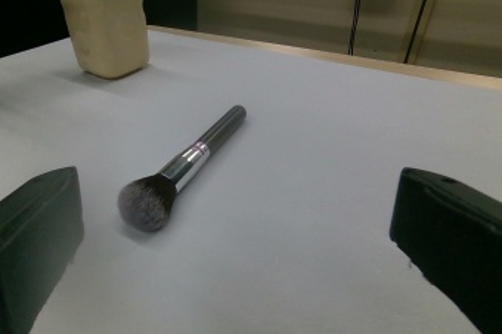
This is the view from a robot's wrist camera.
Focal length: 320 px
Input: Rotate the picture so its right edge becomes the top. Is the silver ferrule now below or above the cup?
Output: Above.
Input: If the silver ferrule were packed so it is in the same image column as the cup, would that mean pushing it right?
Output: No.
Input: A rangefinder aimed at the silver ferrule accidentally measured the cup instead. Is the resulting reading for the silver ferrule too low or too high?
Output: Too high.
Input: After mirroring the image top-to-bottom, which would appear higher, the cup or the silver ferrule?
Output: The silver ferrule.
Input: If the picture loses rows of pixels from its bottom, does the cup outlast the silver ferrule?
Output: Yes.
